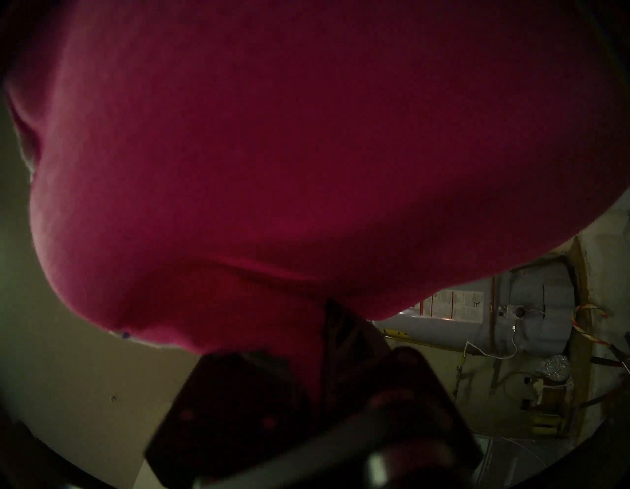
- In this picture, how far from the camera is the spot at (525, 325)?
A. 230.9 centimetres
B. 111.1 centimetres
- B
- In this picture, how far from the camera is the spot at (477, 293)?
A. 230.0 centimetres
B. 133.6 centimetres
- B
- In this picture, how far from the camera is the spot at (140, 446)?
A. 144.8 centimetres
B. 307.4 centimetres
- A
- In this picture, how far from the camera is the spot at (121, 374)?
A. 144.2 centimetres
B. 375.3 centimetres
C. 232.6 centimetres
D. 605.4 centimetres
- A
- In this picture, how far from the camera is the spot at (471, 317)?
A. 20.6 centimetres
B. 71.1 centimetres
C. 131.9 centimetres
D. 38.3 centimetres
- C
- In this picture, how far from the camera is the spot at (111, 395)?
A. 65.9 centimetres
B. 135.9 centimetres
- B
